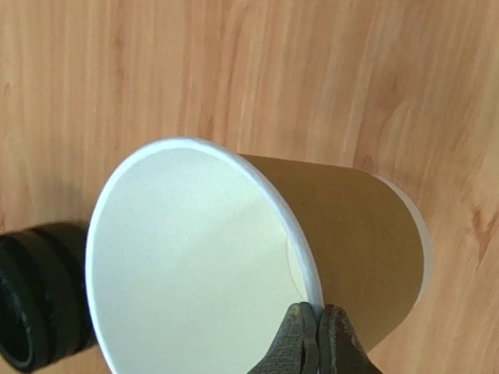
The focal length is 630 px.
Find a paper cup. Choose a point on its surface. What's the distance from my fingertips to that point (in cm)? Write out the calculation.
Where the fingertips would meet: pixel (320, 326), depth ≈ 14.9 cm
Paper cup: pixel (231, 236), depth ≈ 20.3 cm
Ahead = object depth - fingertip depth = 20.3 - 14.9 = 5.4 cm
Right of the fingertips ≈ -2.9 cm
Down from the fingertips ≈ -2.2 cm
Distance = √(ahead² + right² + down²) = √(5.4² + (-2.9)² + (-2.2)²) = 6.5 cm
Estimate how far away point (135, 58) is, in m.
0.365
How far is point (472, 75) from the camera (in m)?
0.262
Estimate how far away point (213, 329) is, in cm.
20.1
